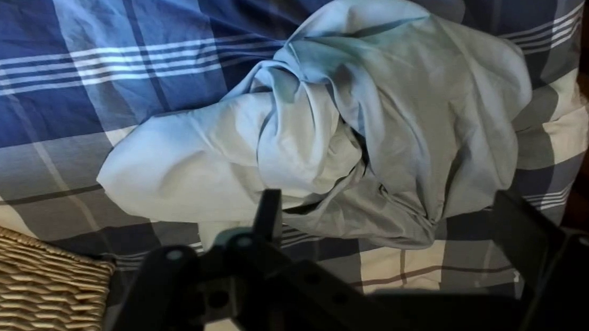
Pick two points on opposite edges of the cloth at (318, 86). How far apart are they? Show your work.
True size: about 27.6 cm
Endpoints: (305, 231), (326, 4)
Apparent size = sqrt((326 - 305)^2 + (231 - 4)^2) = 228 px
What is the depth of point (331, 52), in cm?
37.5
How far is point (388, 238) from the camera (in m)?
0.551
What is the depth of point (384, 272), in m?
0.714
